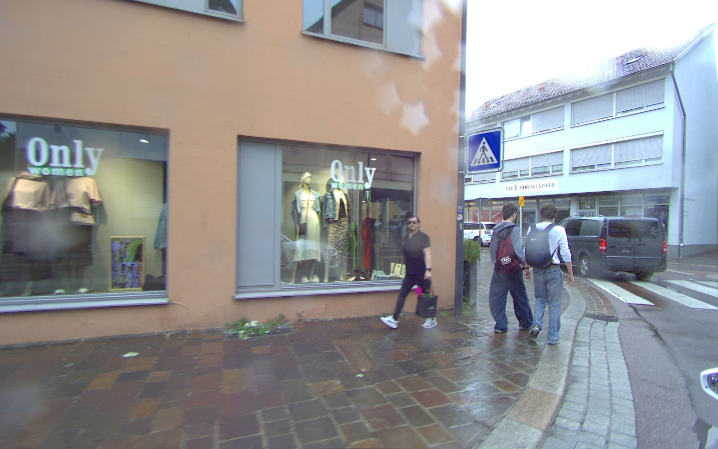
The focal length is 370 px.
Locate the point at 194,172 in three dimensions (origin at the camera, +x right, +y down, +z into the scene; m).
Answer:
(-2.27, -0.71, 5.01)

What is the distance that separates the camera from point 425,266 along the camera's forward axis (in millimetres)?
5321

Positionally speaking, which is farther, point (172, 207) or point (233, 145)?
point (233, 145)

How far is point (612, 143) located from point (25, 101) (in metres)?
24.3

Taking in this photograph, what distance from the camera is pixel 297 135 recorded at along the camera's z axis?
5.49 meters

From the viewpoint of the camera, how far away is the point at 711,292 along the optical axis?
843 cm

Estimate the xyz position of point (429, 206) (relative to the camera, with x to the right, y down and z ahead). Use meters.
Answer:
(1.17, -0.34, 6.37)

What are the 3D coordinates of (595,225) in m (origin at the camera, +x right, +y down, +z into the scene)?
(6.89, -0.05, 10.84)

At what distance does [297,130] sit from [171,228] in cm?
218

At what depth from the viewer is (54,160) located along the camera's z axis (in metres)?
4.59

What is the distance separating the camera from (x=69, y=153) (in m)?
4.61

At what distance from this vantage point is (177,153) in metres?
4.92

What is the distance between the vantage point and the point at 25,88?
14.3ft

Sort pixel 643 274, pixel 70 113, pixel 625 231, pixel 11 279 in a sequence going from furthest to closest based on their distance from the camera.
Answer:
1. pixel 643 274
2. pixel 625 231
3. pixel 11 279
4. pixel 70 113

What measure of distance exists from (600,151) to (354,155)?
20.6 metres

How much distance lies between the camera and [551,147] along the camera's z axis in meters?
23.3

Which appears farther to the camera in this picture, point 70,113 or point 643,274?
point 643,274

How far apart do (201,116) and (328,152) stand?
7.12 feet

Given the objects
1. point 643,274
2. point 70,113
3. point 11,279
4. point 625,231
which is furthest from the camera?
point 643,274

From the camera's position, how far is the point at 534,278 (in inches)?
192

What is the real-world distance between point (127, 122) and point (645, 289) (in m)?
11.1

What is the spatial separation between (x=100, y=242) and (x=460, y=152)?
18.7ft

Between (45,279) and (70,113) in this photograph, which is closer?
(70,113)
